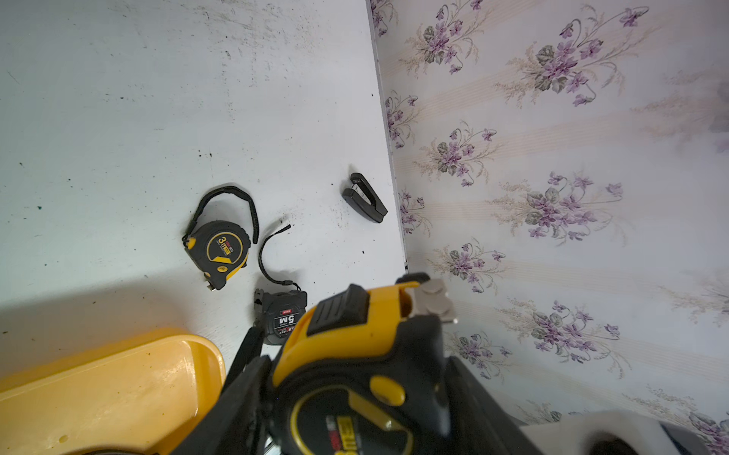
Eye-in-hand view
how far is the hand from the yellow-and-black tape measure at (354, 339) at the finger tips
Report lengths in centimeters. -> 2.8 centimetres.
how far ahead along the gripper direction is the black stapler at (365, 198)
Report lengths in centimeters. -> 39.7 centimetres.
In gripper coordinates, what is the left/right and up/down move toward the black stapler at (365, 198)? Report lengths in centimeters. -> Right 0.9 centimetres / down 9.1 centimetres.
